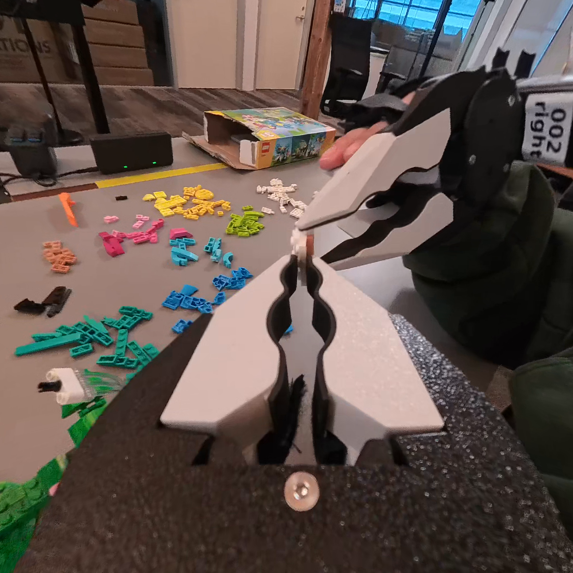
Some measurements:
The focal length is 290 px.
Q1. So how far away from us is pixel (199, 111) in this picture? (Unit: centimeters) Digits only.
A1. 314.6

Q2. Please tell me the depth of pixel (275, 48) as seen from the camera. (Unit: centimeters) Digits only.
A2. 425.1

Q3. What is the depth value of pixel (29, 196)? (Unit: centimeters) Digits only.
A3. 43.9

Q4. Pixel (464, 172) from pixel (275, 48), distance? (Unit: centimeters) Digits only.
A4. 528.5

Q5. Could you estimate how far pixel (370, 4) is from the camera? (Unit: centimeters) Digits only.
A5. 495.1

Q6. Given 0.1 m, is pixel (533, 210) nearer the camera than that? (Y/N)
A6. N.

